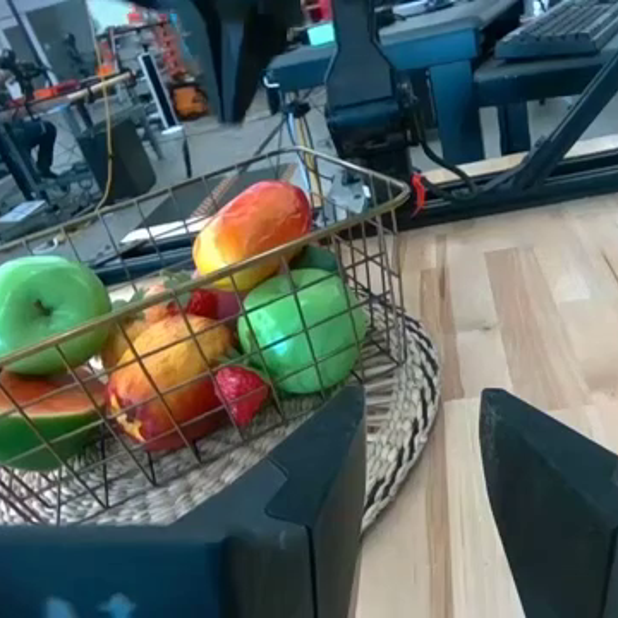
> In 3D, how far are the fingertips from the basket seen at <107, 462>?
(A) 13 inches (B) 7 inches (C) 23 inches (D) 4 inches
A
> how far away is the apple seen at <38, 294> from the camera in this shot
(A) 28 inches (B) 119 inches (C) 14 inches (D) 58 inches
C
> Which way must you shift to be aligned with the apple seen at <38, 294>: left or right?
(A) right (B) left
B
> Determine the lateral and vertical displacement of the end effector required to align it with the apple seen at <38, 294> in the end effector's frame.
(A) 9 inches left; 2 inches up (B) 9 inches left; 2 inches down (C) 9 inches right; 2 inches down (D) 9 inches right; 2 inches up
B
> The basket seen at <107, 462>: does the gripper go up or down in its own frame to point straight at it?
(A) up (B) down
B
